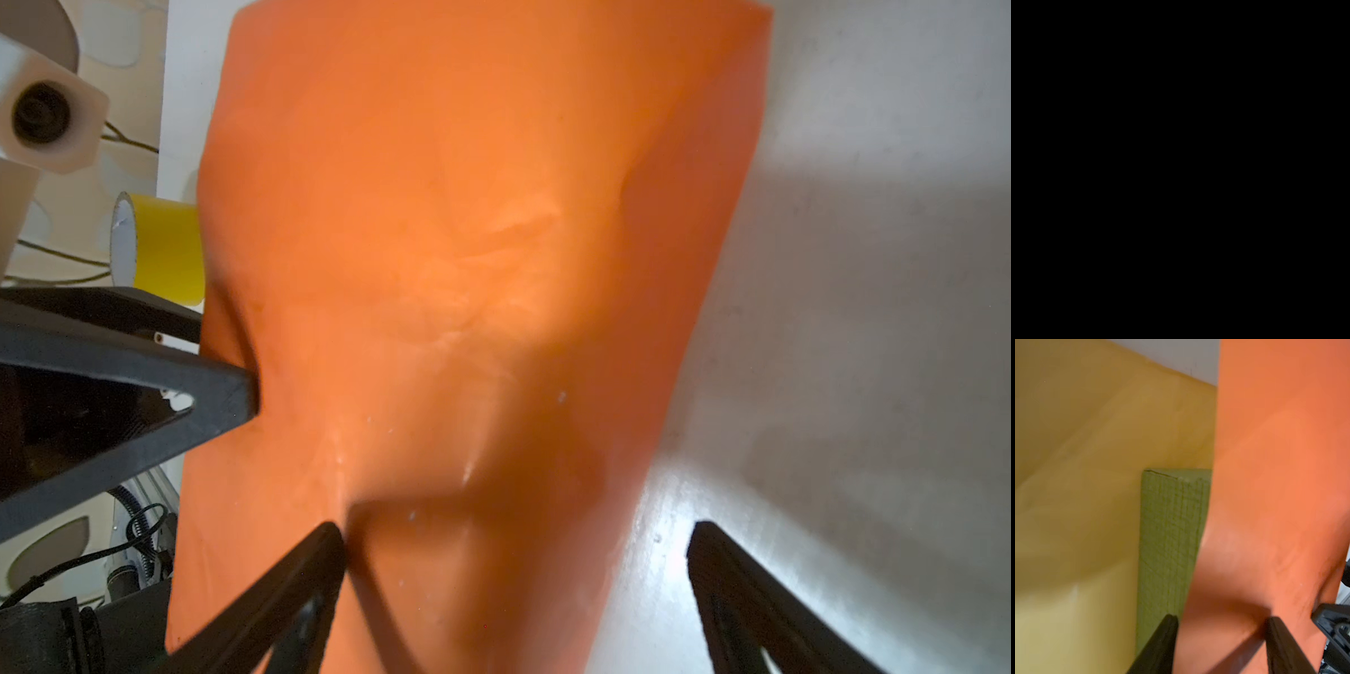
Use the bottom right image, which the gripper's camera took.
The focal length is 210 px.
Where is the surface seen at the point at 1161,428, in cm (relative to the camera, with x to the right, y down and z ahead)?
(-1.1, -4.1, 12.5)

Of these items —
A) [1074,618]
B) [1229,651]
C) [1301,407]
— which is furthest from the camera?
[1074,618]

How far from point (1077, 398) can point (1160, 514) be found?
5.9 centimetres

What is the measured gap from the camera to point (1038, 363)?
0.311 ft

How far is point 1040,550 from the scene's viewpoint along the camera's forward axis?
11.0cm

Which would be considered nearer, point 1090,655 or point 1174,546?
point 1174,546

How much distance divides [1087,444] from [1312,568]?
13.0 cm

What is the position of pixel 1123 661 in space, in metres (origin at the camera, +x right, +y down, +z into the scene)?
(-0.036, 0.094, 0.148)

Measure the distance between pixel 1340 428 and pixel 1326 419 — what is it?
14mm

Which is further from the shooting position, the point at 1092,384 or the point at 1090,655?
the point at 1090,655

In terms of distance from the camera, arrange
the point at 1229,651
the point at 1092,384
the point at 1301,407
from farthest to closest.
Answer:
the point at 1092,384
the point at 1229,651
the point at 1301,407

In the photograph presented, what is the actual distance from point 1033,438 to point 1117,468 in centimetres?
3.4

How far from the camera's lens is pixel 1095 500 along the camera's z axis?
117mm

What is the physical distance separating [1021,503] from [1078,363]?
60mm

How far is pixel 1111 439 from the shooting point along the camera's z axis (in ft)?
0.374

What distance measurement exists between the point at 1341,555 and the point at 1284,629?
0.292ft

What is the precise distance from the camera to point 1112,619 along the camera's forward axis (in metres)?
0.136

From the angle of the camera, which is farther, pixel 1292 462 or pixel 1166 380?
pixel 1166 380

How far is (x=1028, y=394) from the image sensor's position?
0.313 ft

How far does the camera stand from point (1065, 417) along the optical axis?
0.337 ft

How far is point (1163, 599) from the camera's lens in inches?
4.49

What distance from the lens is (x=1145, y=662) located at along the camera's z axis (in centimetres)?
7.0

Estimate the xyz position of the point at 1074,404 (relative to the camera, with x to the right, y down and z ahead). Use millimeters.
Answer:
(-45, -41, 103)
